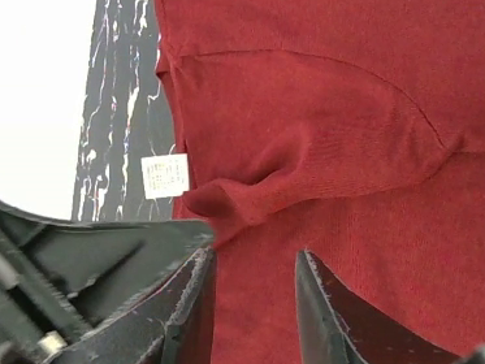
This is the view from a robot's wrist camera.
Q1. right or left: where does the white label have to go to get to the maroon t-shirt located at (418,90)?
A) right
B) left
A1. A) right

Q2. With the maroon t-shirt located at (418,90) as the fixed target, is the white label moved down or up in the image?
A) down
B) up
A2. B) up

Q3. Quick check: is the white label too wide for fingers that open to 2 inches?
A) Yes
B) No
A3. B) No

